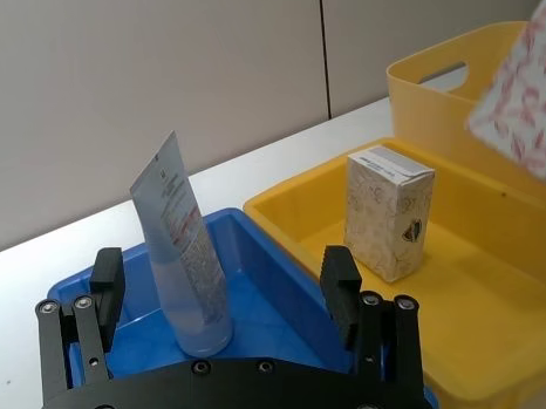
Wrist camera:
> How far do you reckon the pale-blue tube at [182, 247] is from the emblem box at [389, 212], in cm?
~17 centimetres
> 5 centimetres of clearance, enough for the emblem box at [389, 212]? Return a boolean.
False
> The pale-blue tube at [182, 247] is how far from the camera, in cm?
It's roughly 27 centimetres from the lens.
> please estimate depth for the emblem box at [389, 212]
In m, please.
Close to 0.34 metres.
